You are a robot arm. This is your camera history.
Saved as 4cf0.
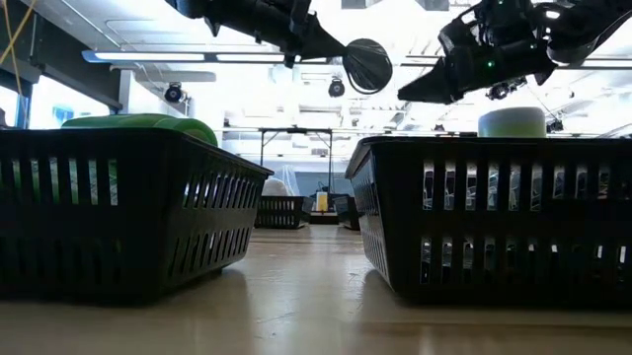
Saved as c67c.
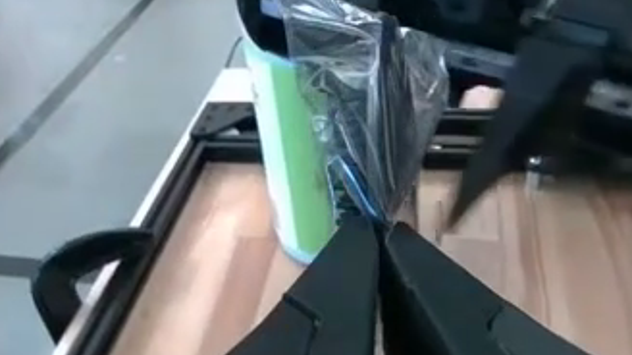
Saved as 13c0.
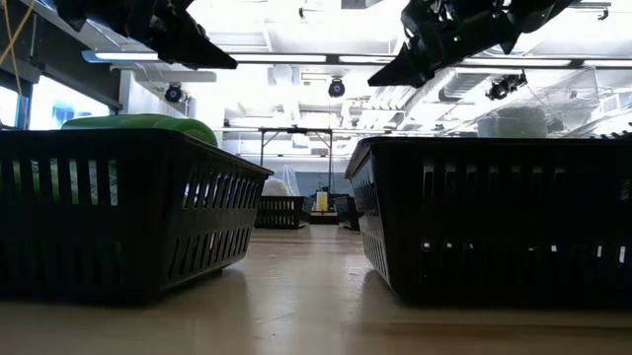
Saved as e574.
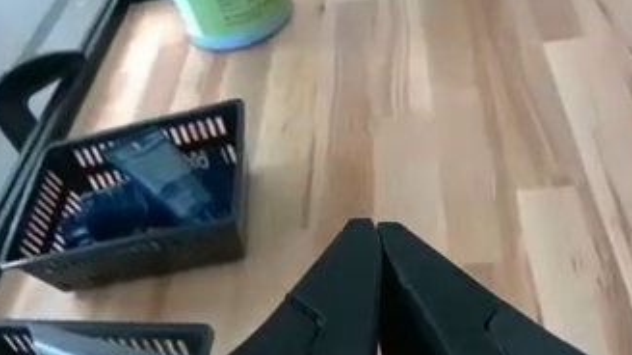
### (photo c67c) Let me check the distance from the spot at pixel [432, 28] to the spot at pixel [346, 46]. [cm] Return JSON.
{"estimate_cm": 14.2}

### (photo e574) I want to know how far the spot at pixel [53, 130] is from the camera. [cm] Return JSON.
{"estimate_cm": 54.4}

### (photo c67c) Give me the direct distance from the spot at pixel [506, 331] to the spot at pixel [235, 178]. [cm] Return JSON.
{"estimate_cm": 54.0}

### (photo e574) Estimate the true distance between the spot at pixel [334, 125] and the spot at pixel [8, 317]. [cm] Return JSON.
{"estimate_cm": 26.3}

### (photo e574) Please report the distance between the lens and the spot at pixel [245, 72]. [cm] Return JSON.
{"estimate_cm": 54.9}

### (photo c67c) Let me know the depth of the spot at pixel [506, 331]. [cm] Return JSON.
{"estimate_cm": 6.8}

